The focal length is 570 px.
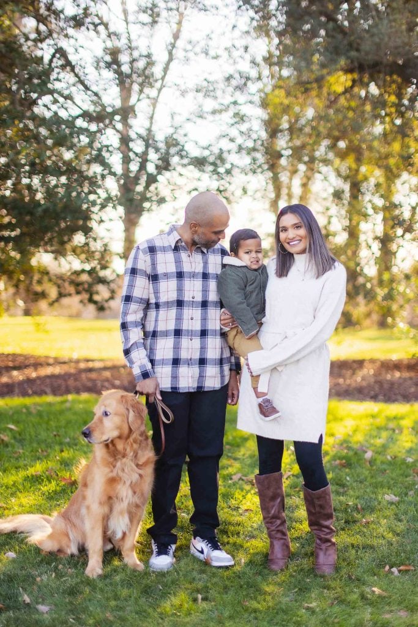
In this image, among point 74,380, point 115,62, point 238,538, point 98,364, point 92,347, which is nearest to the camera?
point 238,538

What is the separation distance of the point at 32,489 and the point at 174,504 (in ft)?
5.55

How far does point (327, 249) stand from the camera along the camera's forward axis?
131 inches

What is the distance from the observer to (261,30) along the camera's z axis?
7.18m

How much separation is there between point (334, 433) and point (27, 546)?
151 inches

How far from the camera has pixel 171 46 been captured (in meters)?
7.16

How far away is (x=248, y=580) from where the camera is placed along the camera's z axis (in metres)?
3.38

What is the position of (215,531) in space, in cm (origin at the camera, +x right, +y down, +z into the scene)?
(4, 148, 383)

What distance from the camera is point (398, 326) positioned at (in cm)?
982

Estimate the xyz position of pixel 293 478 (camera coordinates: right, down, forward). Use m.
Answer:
(0.76, 1.49, 5.12)

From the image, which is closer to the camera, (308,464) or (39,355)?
(308,464)

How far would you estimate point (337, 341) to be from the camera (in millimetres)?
10547

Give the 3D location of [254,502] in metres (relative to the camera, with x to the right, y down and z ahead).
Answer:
(0.37, 1.55, 4.64)

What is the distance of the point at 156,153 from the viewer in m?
7.23

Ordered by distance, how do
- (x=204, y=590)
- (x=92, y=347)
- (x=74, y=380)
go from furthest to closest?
1. (x=92, y=347)
2. (x=74, y=380)
3. (x=204, y=590)

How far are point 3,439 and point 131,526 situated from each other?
2.89 m

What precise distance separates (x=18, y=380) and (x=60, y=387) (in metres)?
1.05

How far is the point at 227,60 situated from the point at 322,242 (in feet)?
16.8

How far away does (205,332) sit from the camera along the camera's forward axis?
3561 millimetres

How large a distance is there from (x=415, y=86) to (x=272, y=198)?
8.79 feet

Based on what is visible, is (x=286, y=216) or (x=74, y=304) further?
(x=74, y=304)

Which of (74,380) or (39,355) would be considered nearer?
(74,380)

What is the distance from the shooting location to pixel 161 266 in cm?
349
